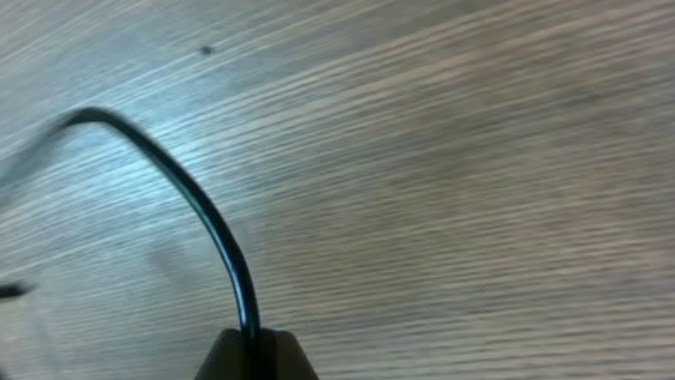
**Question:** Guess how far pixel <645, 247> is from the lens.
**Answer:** 18.5 centimeters

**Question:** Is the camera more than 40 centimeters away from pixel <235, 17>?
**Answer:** nope

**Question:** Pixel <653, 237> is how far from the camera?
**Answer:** 18.4 centimeters

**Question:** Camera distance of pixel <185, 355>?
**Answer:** 24.4 centimeters

